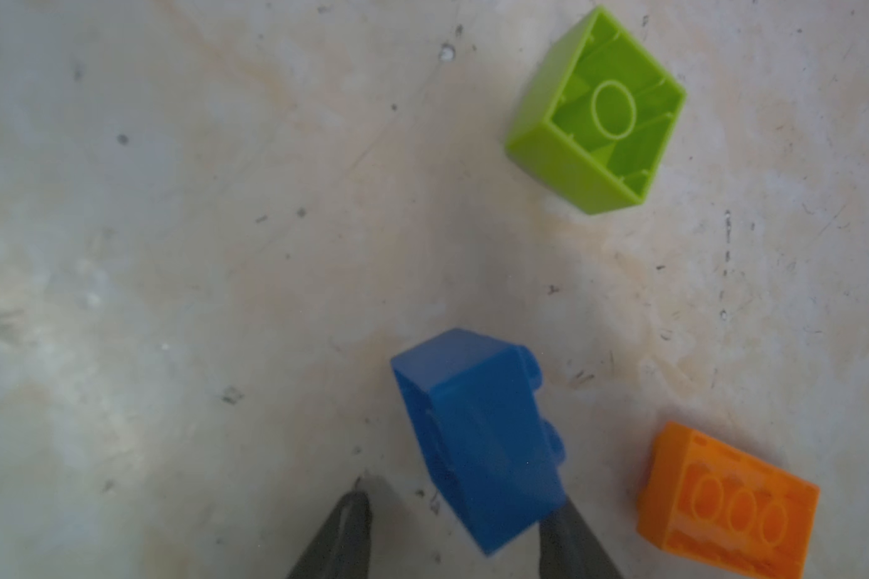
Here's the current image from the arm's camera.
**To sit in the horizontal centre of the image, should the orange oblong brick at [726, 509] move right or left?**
left

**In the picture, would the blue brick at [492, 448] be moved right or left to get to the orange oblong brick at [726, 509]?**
right

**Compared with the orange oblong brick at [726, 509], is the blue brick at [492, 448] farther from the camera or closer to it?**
closer

